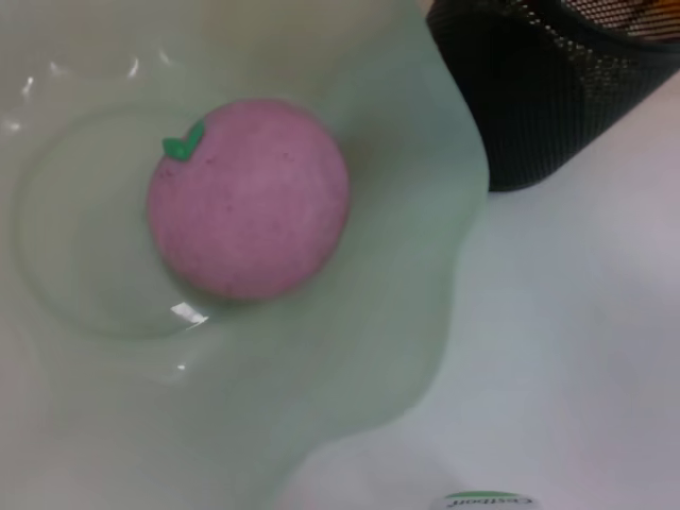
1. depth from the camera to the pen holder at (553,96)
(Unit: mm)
200 mm
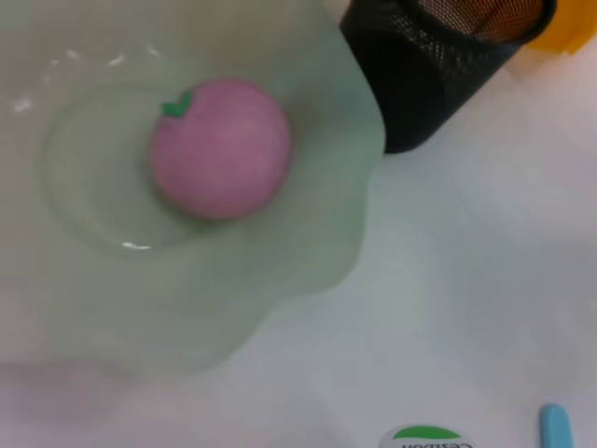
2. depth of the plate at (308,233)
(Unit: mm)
260 mm
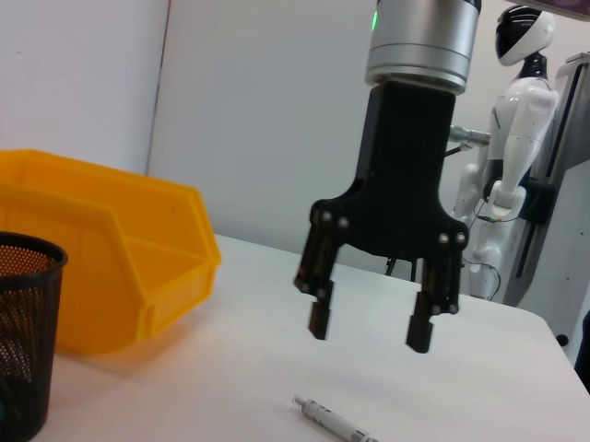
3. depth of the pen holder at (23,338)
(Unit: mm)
299 mm
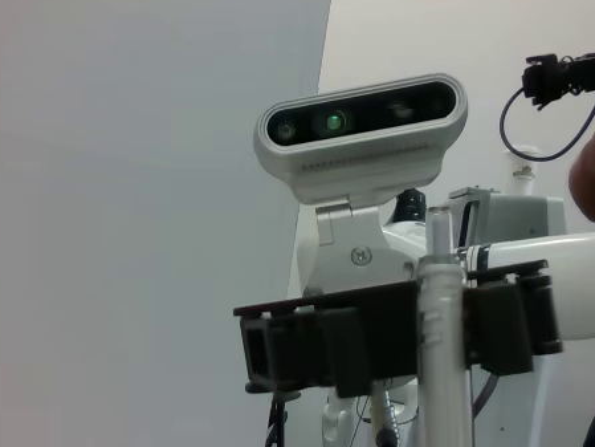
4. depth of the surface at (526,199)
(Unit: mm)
1998 mm
